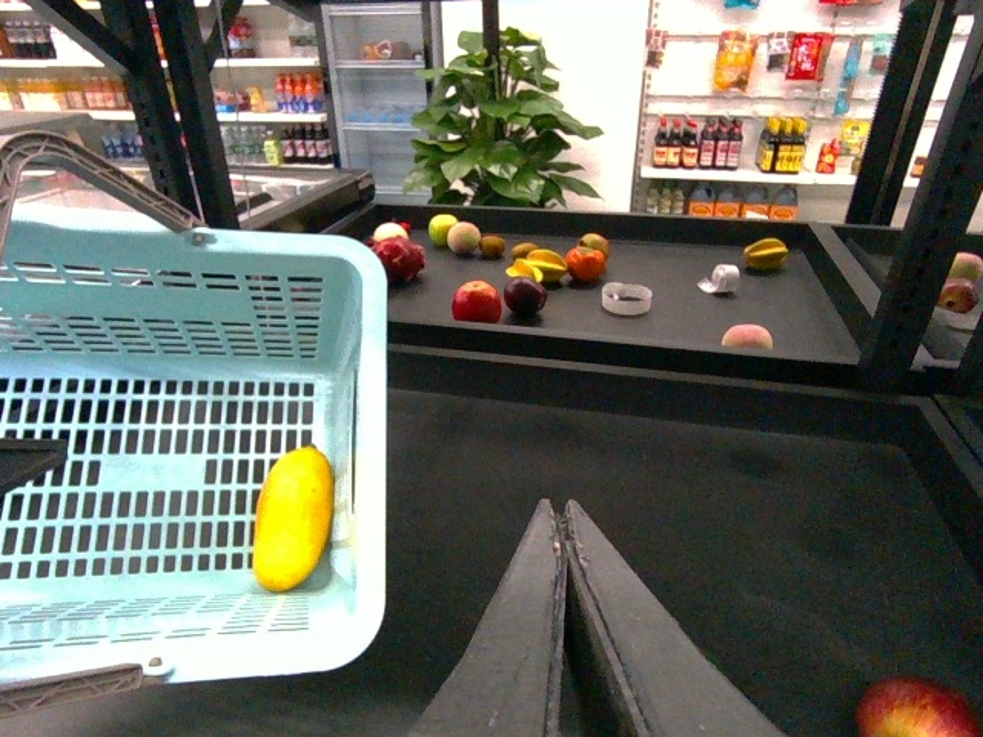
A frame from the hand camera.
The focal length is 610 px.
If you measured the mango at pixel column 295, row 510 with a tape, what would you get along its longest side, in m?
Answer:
close to 0.119 m
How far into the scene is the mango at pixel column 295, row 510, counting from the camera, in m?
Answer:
About 0.513 m from the camera.
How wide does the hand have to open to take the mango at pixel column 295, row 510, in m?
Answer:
Looks like 0.061 m.
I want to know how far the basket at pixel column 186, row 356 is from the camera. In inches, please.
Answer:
About 22.3 in from the camera.
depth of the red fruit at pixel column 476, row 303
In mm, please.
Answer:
Approximately 1122 mm.
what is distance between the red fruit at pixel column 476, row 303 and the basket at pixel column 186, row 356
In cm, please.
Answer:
They're about 62.3 cm apart.
